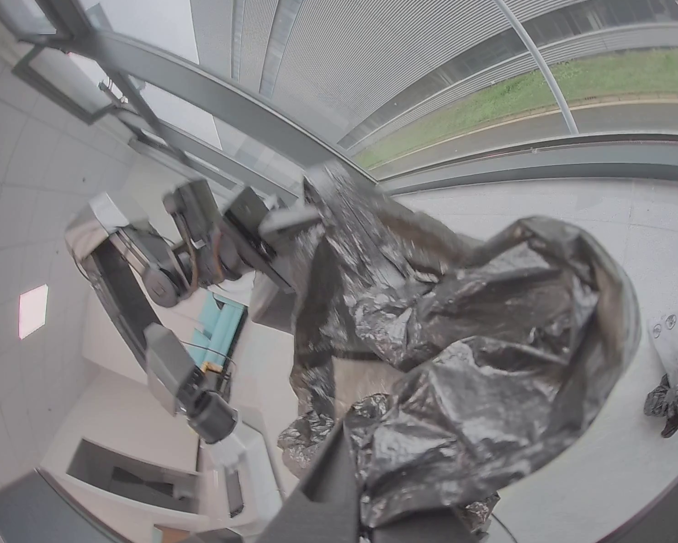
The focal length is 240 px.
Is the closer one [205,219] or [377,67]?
[205,219]

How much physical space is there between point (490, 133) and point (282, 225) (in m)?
0.712

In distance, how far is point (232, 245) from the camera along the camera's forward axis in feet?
0.724

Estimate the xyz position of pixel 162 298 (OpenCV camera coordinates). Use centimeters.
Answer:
(-22.0, 3.1, 25.8)

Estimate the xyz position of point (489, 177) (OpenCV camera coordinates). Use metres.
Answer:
(0.460, -0.300, 0.630)

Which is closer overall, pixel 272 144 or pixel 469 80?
pixel 469 80

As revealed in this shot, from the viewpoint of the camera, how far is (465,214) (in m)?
0.690

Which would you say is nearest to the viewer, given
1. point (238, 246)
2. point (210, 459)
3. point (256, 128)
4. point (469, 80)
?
point (238, 246)

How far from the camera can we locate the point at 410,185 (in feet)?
3.204

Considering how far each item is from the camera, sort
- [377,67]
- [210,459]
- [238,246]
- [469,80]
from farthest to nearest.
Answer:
[377,67], [469,80], [210,459], [238,246]

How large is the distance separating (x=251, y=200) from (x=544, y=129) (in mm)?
703

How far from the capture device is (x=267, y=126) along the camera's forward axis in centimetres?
105.0

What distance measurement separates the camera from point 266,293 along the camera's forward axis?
0.436 m

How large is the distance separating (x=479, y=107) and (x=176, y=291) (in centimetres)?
79.1

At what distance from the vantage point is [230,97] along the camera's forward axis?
3.054 feet

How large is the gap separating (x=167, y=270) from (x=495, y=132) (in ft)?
2.708

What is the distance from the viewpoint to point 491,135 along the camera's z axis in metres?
0.568

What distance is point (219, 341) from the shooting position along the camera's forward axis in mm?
3401

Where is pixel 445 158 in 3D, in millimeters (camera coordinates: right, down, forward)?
(388, -427, 792)

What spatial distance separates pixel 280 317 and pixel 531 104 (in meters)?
0.761

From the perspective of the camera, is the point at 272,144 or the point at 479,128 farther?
the point at 272,144

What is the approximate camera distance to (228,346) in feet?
11.303

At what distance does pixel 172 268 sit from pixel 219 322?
3.626 metres
